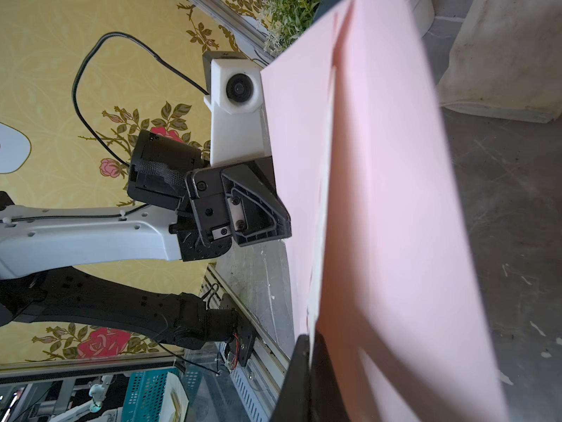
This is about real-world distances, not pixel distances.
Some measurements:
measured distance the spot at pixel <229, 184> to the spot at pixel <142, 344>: 770 millimeters
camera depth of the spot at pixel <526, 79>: 198 millimeters
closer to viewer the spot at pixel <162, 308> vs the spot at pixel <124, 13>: the spot at pixel <162, 308>
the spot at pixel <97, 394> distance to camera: 1071 millimeters
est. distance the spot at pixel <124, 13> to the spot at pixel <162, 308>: 676 millimeters
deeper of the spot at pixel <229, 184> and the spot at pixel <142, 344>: the spot at pixel <142, 344>
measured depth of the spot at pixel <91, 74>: 629 millimeters
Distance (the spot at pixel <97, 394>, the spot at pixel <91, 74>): 1152 millimeters
